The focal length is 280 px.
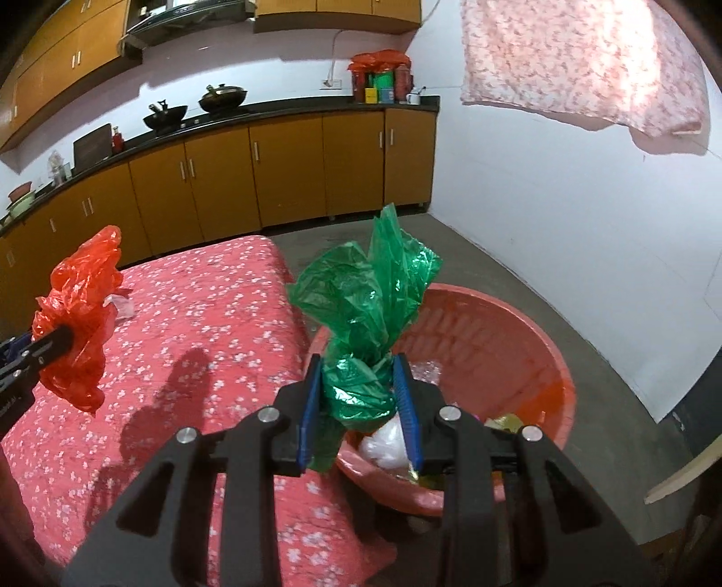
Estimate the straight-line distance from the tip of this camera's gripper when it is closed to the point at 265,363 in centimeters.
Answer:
16.0

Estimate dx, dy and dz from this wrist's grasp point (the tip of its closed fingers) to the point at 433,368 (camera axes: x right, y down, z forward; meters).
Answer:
(0.100, 0.064, 0.230)

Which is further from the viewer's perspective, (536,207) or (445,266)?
(445,266)

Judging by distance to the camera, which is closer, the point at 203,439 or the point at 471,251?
the point at 203,439

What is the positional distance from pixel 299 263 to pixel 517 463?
4.523 feet

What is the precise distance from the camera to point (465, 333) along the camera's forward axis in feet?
1.21

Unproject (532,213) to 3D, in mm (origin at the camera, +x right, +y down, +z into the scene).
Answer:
(795, -372, 1058)

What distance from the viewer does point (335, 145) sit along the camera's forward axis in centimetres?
144.2

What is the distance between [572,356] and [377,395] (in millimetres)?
1121

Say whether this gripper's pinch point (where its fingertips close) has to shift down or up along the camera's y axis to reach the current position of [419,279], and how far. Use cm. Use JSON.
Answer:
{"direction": "up", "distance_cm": 4.3}

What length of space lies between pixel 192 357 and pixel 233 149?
4.655ft

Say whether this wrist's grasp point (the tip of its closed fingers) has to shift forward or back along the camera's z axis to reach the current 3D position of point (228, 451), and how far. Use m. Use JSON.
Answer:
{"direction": "back", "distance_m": 0.067}

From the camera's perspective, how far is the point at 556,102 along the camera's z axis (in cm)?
69.4

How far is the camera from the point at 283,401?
0.09 m

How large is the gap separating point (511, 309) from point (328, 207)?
1510 millimetres

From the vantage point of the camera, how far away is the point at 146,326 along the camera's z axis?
29.3cm

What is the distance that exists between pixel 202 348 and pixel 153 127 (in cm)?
179.0

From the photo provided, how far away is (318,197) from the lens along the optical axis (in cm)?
160.4

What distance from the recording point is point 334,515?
14.9 cm

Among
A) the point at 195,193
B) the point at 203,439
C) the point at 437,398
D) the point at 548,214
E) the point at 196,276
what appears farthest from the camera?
the point at 195,193

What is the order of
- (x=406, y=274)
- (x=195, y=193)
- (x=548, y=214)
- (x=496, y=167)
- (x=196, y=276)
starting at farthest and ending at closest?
(x=195, y=193)
(x=496, y=167)
(x=548, y=214)
(x=196, y=276)
(x=406, y=274)

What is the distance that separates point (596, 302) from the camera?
0.81m

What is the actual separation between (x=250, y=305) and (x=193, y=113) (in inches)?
77.76

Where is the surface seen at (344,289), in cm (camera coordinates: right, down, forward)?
(-0.6, -0.2, 11.7)

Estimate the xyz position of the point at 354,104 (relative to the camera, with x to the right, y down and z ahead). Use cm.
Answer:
(-2.7, -109.6, 133.5)

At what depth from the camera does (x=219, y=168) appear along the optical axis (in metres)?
1.29

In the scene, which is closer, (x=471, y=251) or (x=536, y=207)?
(x=536, y=207)
